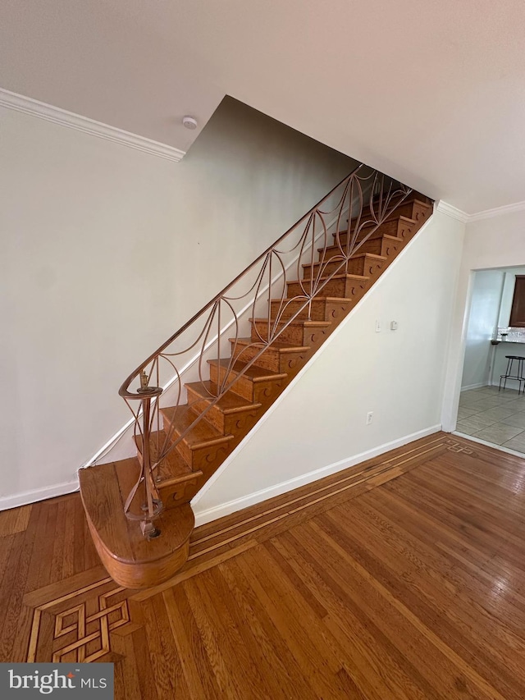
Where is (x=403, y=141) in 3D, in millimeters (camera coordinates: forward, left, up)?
(1919, -979, 1450)

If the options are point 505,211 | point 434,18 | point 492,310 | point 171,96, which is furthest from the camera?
point 492,310

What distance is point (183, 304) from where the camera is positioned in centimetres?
254

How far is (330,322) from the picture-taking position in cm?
228

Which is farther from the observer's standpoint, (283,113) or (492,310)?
(492,310)

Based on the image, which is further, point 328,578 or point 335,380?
point 335,380

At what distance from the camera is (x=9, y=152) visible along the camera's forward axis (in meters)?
1.77

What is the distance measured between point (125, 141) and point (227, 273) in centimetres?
125

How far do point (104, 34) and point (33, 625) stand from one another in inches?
106

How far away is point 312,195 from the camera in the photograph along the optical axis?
3.26 m

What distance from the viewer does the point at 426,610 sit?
1393 millimetres

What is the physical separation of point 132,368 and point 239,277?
1257mm

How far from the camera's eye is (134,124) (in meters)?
1.93

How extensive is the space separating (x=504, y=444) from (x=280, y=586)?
10.8ft

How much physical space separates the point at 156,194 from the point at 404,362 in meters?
2.89

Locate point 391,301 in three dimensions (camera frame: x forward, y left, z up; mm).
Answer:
(2693, -1262, 473)

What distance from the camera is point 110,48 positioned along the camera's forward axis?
1.33m

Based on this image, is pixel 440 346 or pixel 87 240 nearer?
pixel 87 240

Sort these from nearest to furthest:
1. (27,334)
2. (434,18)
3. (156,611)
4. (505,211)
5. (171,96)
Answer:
(434,18), (156,611), (171,96), (27,334), (505,211)

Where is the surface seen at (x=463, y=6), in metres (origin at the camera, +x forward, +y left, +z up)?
(1.05, -0.76, 1.30)

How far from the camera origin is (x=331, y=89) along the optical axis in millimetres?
1492

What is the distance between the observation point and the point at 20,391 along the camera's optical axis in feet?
6.41

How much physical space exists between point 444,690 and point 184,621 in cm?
111
